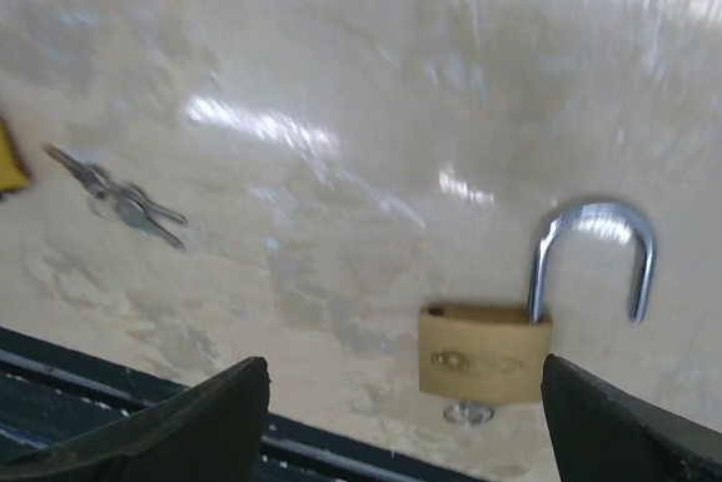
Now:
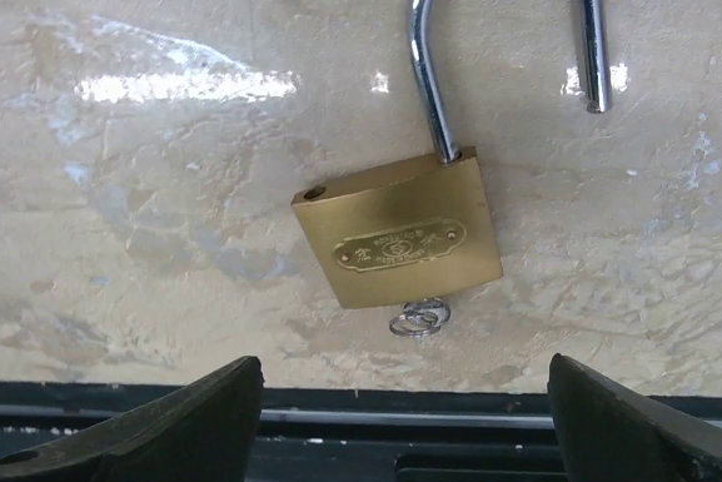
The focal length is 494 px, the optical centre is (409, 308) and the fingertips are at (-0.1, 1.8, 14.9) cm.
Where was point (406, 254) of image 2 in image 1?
[483, 370]
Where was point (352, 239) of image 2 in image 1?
[451, 350]
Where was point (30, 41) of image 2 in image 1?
[293, 167]
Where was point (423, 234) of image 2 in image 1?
[500, 362]
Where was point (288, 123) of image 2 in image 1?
[435, 263]
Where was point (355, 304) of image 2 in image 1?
[428, 391]
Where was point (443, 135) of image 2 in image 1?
[534, 302]
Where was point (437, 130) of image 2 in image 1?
[531, 298]
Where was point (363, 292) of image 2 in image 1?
[441, 385]
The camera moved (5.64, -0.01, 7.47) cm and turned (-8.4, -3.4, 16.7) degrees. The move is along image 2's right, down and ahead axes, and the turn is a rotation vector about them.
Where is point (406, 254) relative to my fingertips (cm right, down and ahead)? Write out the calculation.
In image 1: (483, 370)
Lens distortion: small
With the camera's turn undone = (483, 370) rotated by (8.4, 3.4, -16.7) degrees = (517, 270)
Shift in x = 517 - 406 = 111 px
Pixels from centre = 517 - 409 = 108 px
Depth = (focal length × move right - pixels from centre × move ahead) / shift = (494 × 5.64 - 108 × 7.47) / 111 = (2786.16 - 806.76) / 111 = 1979.4 / 111 = 17.8 cm
Right of the camera = (x - centre x) × depth / focal length = (406 - 409) × 17.8 / 494 = -0.1 cm
Down from the camera = (y - centre y) × depth / focal length = (254 - 308) × 17.8 / 494 = -1.9 cm
Offset = (right, down, depth) - fingertips = (-0.1, -1.9, 17.8) - (-0.1, 1.8, 14.9) = (0.0, -3.7, 2.9) cm
Between the fingers? no
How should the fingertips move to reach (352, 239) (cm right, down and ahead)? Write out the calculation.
In image 1: (451, 350)
Lens distortion: small
With the camera's turn undone = (451, 350) rotated by (8.4, 3.4, -16.7) degrees = (480, 260)
Shift in x = 480 - 352 = 128 px
Pixels from centre = 480 - 409 = 71 px
Depth = (focal length × move right - pixels from centre × move ahead) / shift = (494 × 5.64 - 71 × 7.47) / 128 = (2786.16 - 530.37) / 128 = 2255.79 / 128 = 17.6 cm
Right of the camera = (x - centre x) × depth / focal length = (352 - 409) × 17.6 / 494 = -2.0 cm
Down from the camera = (y - centre y) × depth / focal length = (239 - 308) × 17.6 / 494 = -2.5 cm
Offset = (right, down, depth) - fingertips = (-2.0, -2.5, 17.6) - (-0.1, 1.8, 14.9) = (-1.9, -4.3, 2.7) cm
Between the fingers? no
